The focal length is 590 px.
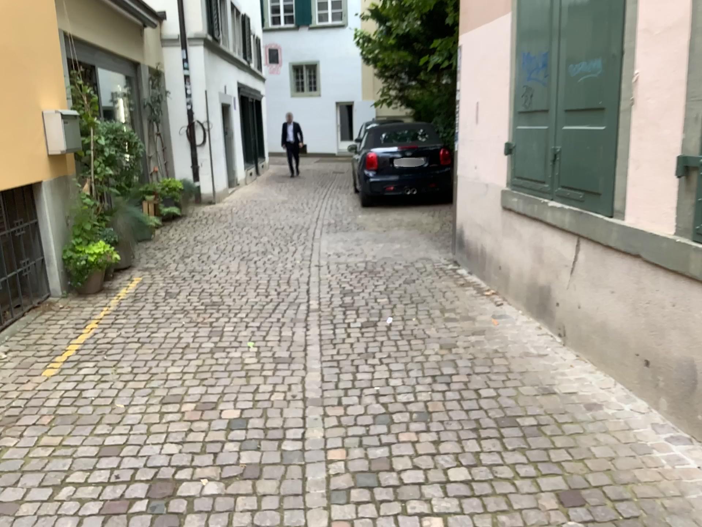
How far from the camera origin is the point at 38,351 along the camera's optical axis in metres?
3.80

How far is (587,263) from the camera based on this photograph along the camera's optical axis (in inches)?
135

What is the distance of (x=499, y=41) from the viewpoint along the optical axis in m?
4.50

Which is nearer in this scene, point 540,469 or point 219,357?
point 540,469

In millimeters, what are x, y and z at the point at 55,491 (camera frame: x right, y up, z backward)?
(-1164, -912, -2365)

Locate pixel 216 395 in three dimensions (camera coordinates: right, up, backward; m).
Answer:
(-0.70, -0.72, -3.21)

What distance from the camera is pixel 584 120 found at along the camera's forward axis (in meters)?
3.37

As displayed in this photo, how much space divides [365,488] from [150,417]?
122 centimetres

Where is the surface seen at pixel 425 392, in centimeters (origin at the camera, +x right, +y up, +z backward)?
(43, -69, -319)

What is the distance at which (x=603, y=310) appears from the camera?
3.26 meters

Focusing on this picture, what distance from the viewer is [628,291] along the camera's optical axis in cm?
303

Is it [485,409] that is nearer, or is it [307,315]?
[485,409]

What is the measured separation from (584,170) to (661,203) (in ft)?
2.30

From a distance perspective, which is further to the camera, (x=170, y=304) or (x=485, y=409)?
(x=170, y=304)

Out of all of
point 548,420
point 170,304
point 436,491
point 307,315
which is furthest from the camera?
point 170,304

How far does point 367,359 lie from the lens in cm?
365

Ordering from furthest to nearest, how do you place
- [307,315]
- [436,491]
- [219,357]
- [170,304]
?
[170,304] → [307,315] → [219,357] → [436,491]

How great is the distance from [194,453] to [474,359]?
1749 millimetres

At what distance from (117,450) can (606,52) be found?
3.14 metres

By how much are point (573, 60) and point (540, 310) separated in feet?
5.37

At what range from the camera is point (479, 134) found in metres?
4.94

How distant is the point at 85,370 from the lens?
353cm

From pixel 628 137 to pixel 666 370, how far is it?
1155 mm
